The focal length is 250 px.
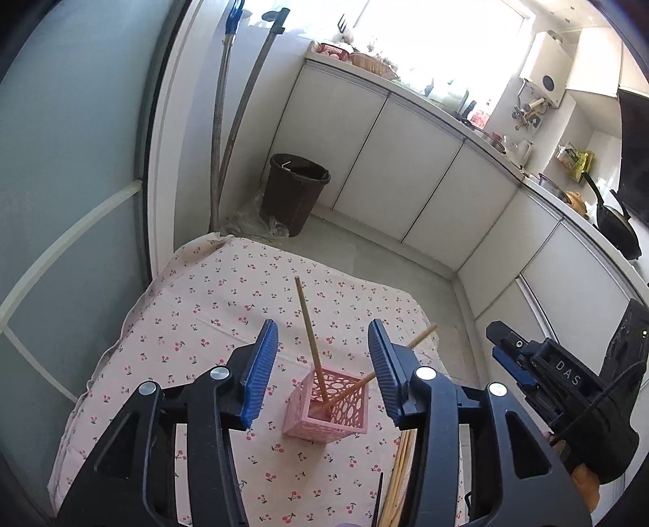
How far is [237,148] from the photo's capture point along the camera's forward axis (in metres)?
0.751

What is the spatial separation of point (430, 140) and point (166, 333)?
1.159 meters

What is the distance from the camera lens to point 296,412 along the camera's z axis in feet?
0.848

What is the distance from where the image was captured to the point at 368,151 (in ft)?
3.390

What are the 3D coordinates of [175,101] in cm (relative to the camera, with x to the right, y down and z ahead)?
(-19.1, -20.9, 22.7)

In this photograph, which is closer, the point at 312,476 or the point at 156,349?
the point at 312,476

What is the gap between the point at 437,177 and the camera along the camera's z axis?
1041 millimetres

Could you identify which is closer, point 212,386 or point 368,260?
point 212,386

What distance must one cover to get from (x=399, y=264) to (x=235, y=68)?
1152mm

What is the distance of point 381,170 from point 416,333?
80.8 cm

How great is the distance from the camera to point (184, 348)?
313 mm

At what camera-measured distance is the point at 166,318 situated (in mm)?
332

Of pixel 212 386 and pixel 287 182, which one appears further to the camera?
pixel 287 182

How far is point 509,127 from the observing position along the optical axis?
46.42 inches

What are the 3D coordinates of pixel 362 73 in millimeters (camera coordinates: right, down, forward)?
(159, -808, 823)

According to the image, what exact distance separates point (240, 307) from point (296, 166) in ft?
2.687

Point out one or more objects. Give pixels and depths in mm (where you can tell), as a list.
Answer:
- glass door (61,203)
- cherry-print cloth (227,308): 399 mm
- pink lattice holder (327,410)

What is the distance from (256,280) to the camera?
469 mm
